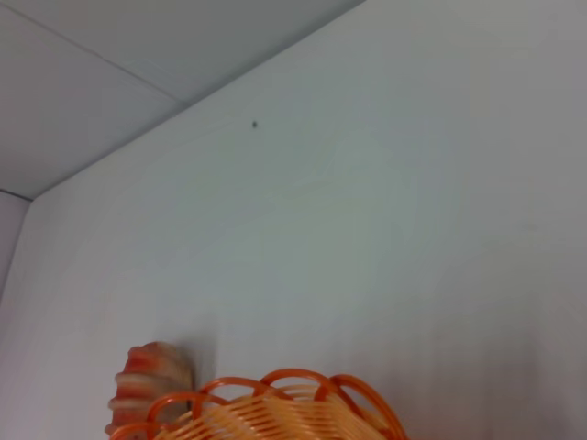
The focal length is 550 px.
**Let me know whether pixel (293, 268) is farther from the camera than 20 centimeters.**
Yes.

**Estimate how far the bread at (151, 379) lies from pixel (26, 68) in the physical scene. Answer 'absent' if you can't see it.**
About 31.5 centimeters.

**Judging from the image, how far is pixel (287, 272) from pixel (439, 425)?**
About 13.7 centimeters.

